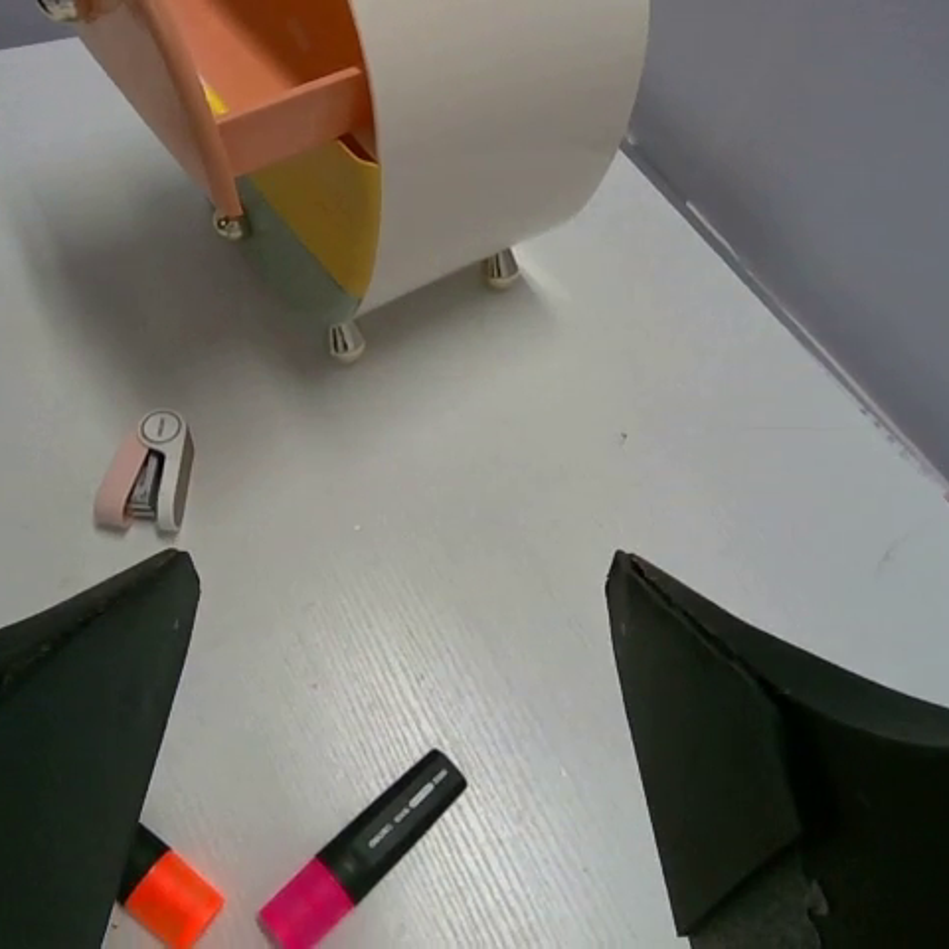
**how far r the fingers from the clip @ (149, 473)
Give it in meters.**
0.298

**Which way is the orange-capped marker @ (171, 900) from the gripper, left or right?**
left

